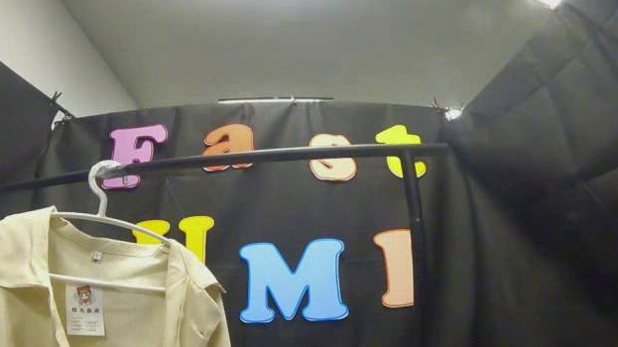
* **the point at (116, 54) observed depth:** 2.27 metres
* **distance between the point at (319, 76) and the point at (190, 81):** 1.21 metres
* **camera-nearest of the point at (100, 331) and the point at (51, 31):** the point at (100, 331)
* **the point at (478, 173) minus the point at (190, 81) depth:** -1.69 metres
